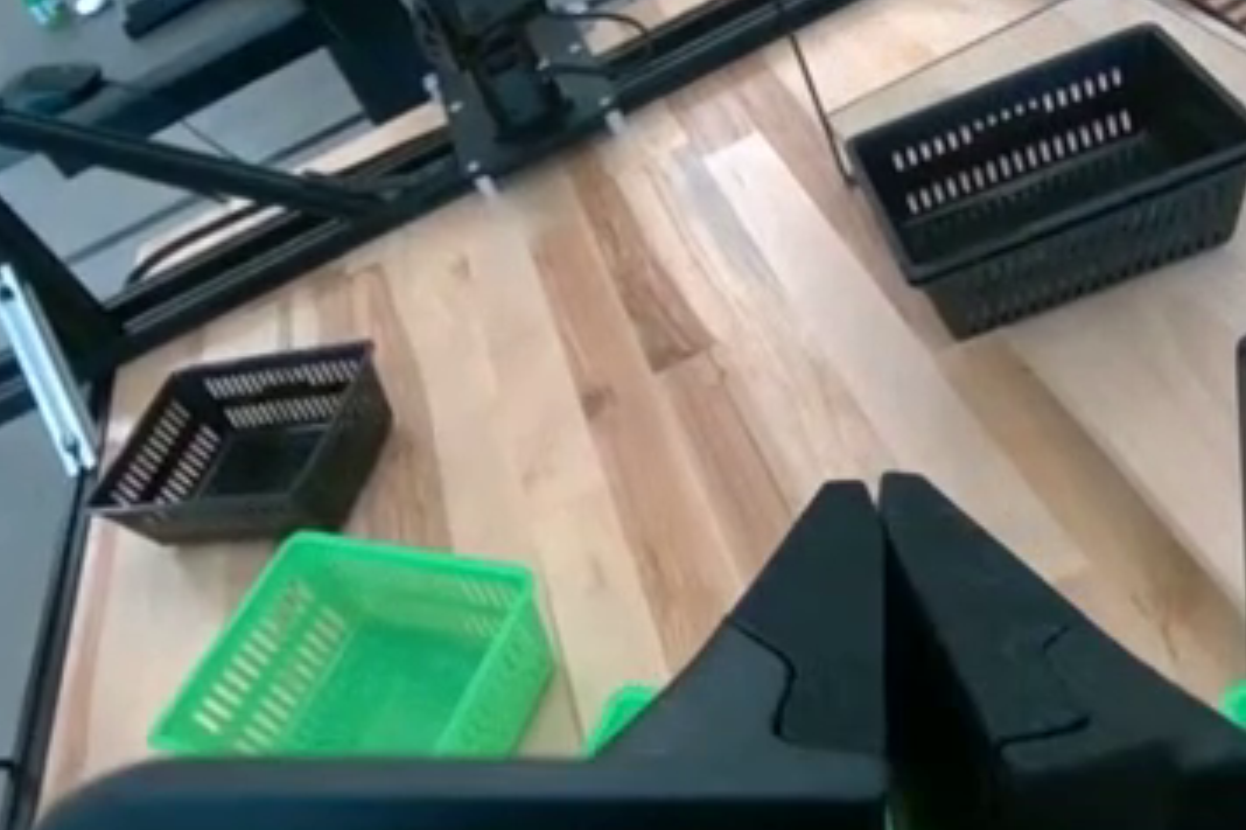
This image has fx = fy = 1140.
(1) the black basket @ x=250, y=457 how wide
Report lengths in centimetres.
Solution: 17.2
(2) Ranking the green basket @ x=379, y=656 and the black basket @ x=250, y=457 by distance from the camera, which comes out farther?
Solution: black basket
